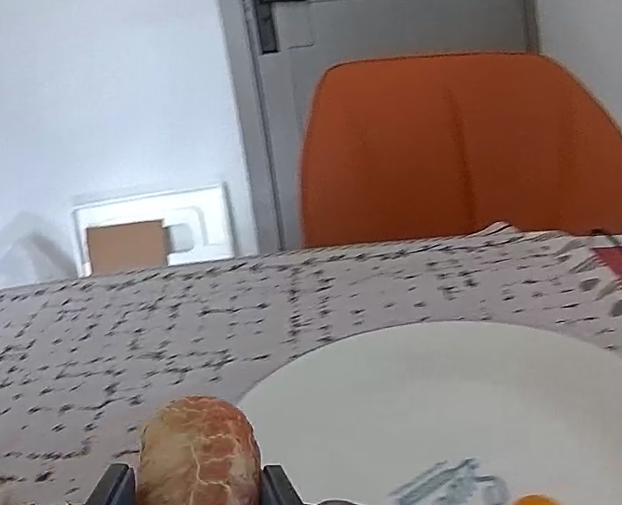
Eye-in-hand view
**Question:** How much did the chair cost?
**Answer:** Can't tell from the photo.

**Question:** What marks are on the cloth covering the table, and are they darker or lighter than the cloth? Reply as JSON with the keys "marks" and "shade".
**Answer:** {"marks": "broken lines and short dashes", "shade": "darker"}

**Question:** The point at (173, 54) is how far from the camera?
**Answer:** 163.0 cm

**Question:** Tell me the distance from the camera to the white plate located at (472, 380).
**Answer:** 29.8 cm

**Question:** What's the z-distance of the point at (225, 381) from the camera?
**Answer:** 34.5 cm

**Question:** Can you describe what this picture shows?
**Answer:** A gripper holds a rounded, brownish-orange object with pale cracks beside a white plate on a patterned tablecloth, with an orange chair and a grey door behind.

**Question:** How far from the point at (225, 381) is the white plate located at (472, 380)?
**Answer:** 13.9 cm

